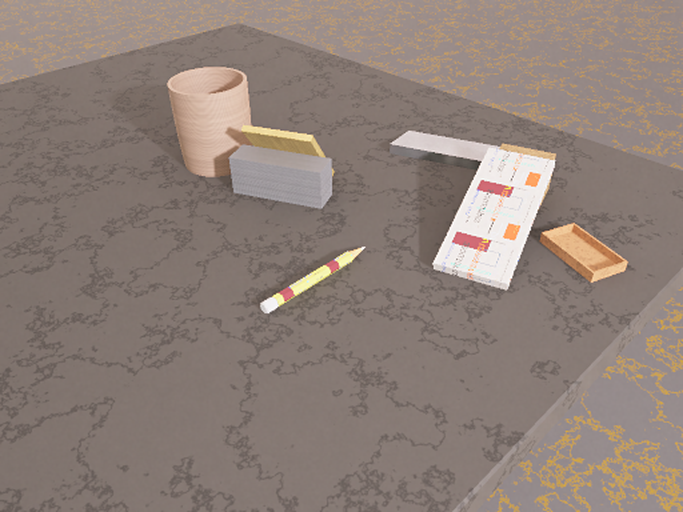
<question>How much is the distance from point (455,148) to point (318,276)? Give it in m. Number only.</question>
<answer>0.275</answer>
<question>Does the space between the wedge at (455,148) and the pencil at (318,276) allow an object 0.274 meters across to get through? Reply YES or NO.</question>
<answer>NO.</answer>
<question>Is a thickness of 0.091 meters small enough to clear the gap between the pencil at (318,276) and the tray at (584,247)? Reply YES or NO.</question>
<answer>YES.</answer>
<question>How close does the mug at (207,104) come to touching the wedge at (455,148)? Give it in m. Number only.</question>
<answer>0.156</answer>
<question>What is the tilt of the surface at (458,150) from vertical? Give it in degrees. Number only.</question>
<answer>81</answer>
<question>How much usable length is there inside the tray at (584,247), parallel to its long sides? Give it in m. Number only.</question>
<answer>0.062</answer>
